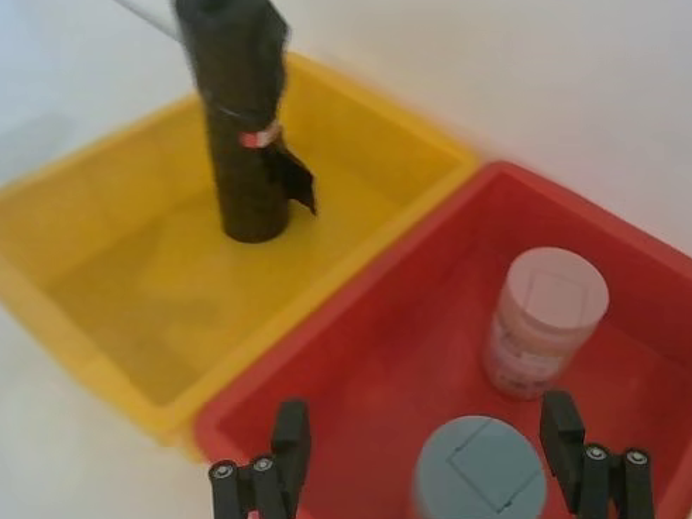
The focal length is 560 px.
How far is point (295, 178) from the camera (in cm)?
35.3
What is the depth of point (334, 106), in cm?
37.9
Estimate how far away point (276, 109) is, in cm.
29.6
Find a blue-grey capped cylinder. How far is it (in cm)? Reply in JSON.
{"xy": [482, 471], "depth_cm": 20.7}
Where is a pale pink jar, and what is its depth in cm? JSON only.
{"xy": [548, 318], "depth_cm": 25.7}
